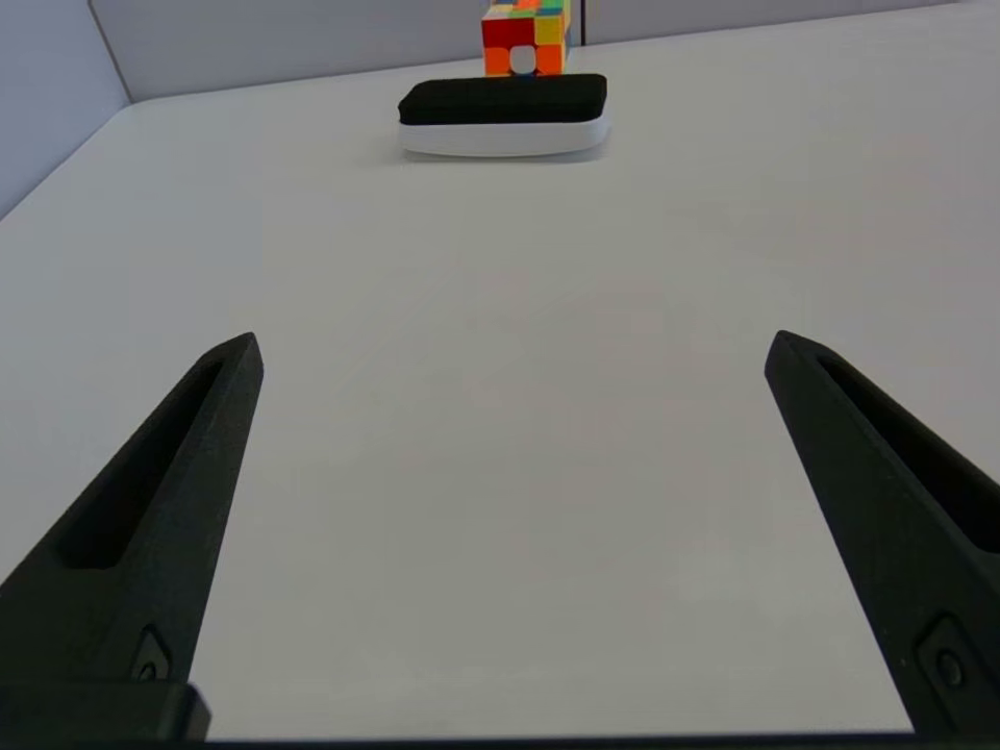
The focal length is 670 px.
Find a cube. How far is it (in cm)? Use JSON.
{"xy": [529, 32], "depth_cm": 45.6}
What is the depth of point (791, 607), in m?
0.182
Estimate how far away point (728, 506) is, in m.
0.208
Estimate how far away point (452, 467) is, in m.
0.234
